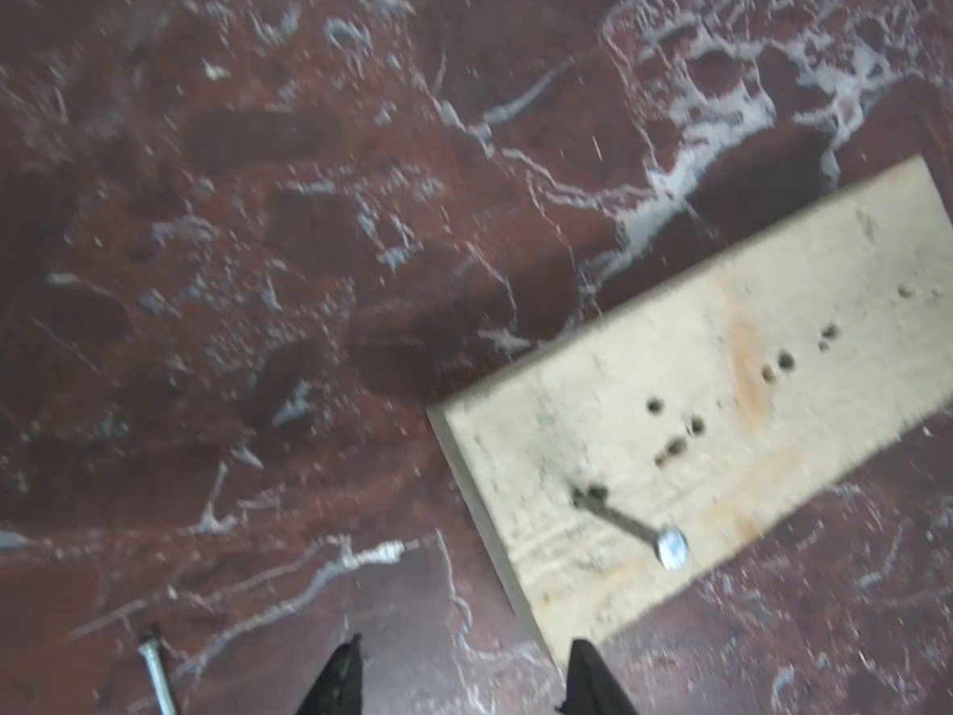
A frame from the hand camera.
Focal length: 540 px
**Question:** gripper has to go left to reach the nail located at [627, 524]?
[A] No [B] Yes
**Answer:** [A] No

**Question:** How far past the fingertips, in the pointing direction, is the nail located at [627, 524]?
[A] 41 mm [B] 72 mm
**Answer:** [A] 41 mm

